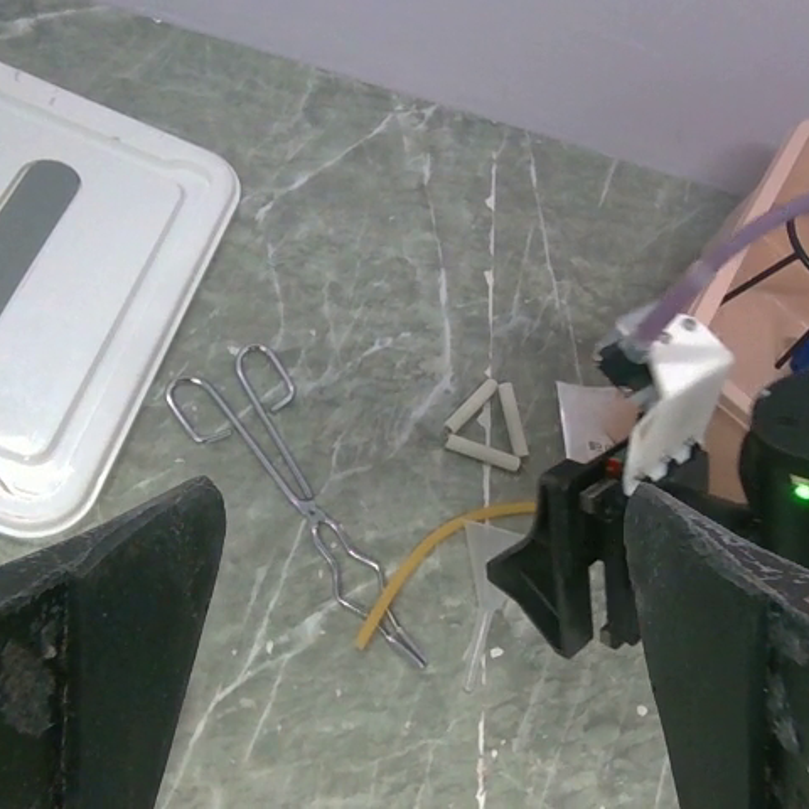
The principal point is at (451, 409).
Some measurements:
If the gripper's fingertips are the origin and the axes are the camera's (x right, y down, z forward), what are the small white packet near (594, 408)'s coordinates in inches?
(4.6, -0.7, 16.4)

